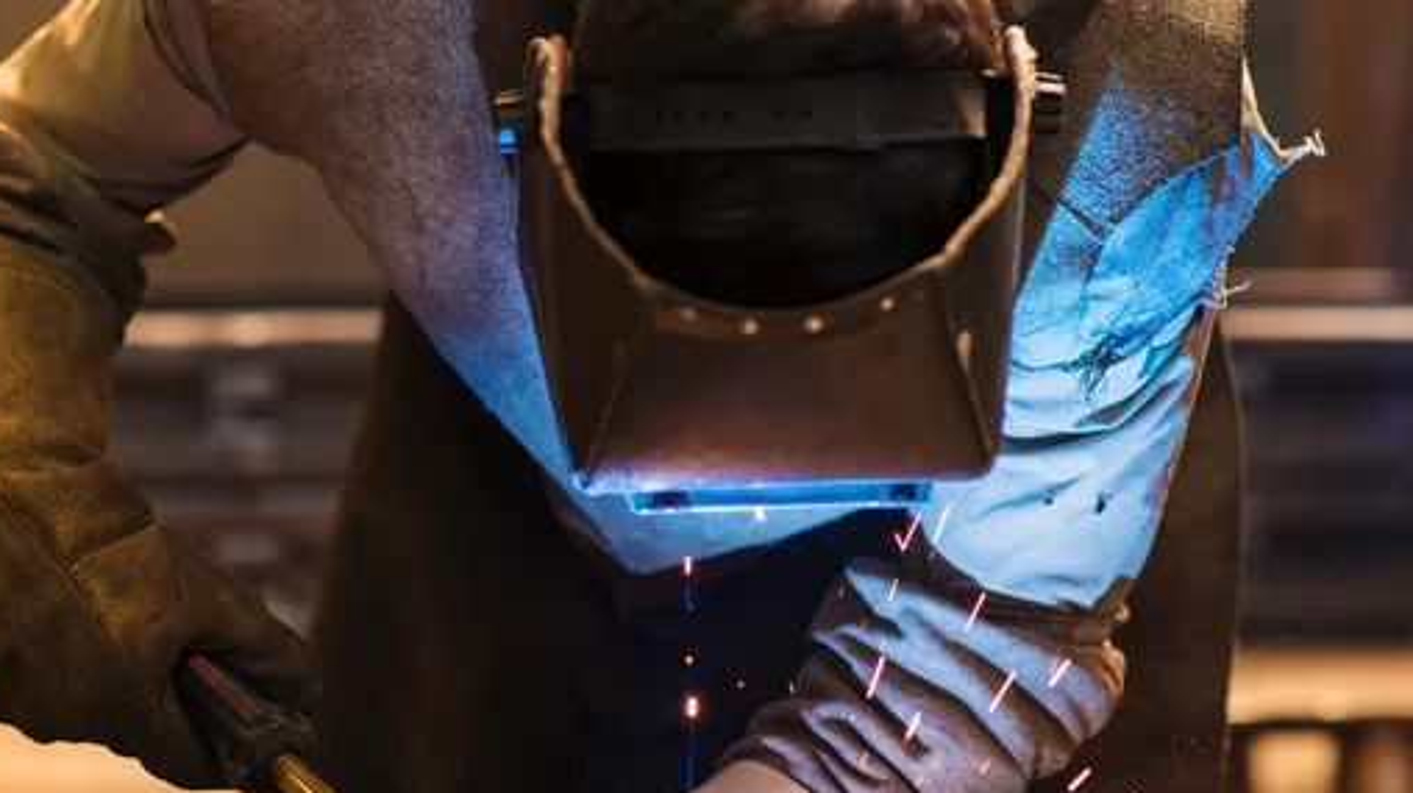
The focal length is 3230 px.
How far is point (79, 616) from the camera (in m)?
1.708
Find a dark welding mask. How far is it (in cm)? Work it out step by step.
Pixel: (746, 363)
Edges: (529, 296), (1013, 290)
Size in the image = √((1013 − 529)² + (296 − 290)²) = 484 px
Real size ≈ 20.7 cm
Distance from the camera = focal length × real size ÷ size in the image = 3230 × 20.7 ÷ 484 = 138.1 cm
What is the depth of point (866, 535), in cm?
187.6
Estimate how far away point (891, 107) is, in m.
1.381
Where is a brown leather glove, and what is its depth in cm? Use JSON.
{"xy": [45, 518], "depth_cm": 173.2}
